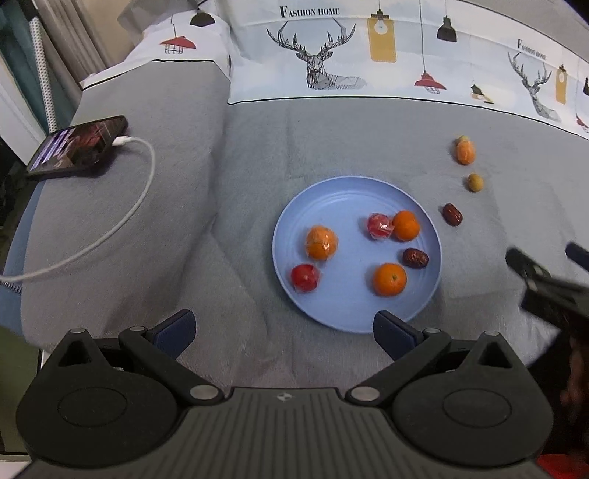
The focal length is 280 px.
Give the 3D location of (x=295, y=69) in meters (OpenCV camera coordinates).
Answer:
(0.017, -0.387, 0.509)

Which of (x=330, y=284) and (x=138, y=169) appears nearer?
(x=138, y=169)

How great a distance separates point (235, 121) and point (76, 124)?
279 millimetres

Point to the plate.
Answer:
(349,282)

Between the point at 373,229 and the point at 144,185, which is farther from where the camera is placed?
the point at 373,229

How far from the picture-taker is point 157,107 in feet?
0.934

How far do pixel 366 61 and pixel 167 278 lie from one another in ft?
1.907

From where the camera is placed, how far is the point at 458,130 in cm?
40.8

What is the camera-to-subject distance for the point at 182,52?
14.04 inches

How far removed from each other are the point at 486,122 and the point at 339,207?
0.408m

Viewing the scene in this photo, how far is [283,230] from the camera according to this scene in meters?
0.327

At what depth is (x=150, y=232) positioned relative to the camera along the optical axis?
0.225 metres

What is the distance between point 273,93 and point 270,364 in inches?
19.13

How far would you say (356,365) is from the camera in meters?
0.267

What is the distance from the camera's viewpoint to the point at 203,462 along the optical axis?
0.038 metres

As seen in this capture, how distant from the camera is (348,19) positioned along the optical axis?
1.421 ft

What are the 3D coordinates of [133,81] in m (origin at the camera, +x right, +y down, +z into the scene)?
(-0.225, -0.242, 0.300)

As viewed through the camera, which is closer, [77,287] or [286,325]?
[77,287]
